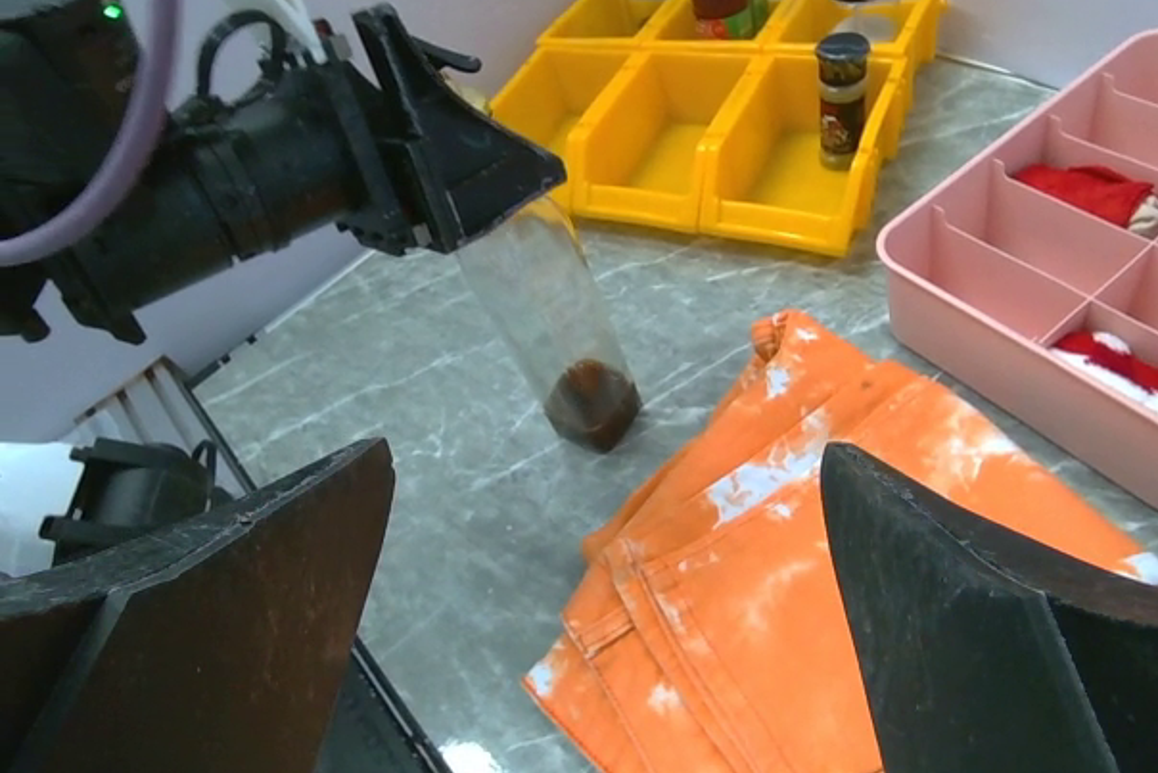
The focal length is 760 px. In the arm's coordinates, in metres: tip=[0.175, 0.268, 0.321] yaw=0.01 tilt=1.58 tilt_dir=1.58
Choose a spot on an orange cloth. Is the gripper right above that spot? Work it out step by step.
Orange cloth: at (700, 676)
Spot straight below the gripper: (770, 769)
Gap right in the picture ≈ -0.032 m
Gap up in the picture ≈ 0.047 m
Picture right, in the arm's axes = (cos(yaw), sin(yaw)) = (cos(0.01), sin(0.01)) = (1.000, 0.010)
Picture up, in the arm's axes = (-sin(yaw), cos(yaw)) = (-0.010, 1.000)
Move = gap right · picture right + gap up · picture up = -0.032 · (1.000, 0.010) + 0.047 · (-0.010, 1.000) = (-0.032, 0.047) m
New position = tip + move = (0.175, 0.268) + (-0.032, 0.047) = (0.143, 0.315) m
Distance to move = √((-0.032)² + 0.047²) = 0.057 m
Lined up (within 0.02 m)? 0.057 ≥ 0.02, so no
